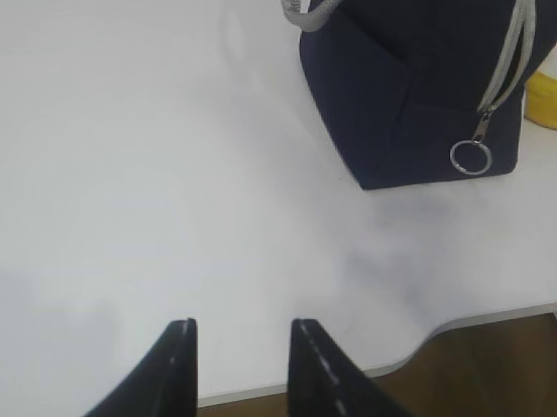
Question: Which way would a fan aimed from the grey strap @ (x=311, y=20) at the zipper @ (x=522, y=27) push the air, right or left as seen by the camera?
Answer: right

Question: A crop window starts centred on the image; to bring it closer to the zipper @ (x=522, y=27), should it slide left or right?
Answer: right

